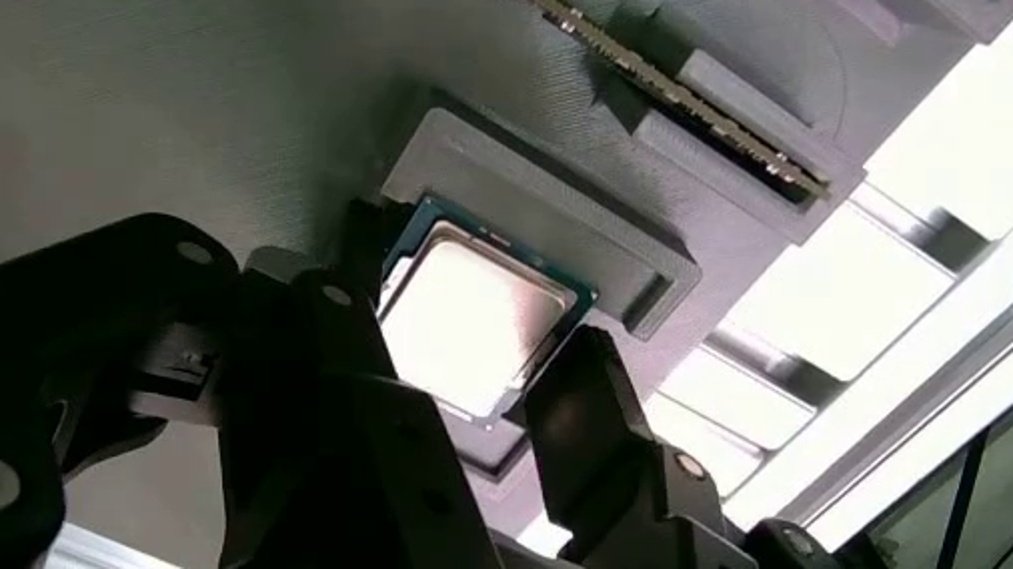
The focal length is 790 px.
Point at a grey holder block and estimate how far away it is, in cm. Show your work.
Location: (461, 159)
Edges: (407, 141), (683, 296)
Span in the image = √((683 - 407)² + (296 - 141)²) = 317 px
Actual span ≈ 5.8 cm
Depth = focal length × actual span / span in the image = 790 × 5.8 / 317 = 14.5 cm
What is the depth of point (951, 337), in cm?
17.1
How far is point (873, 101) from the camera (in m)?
0.137
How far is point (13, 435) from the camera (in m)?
0.072
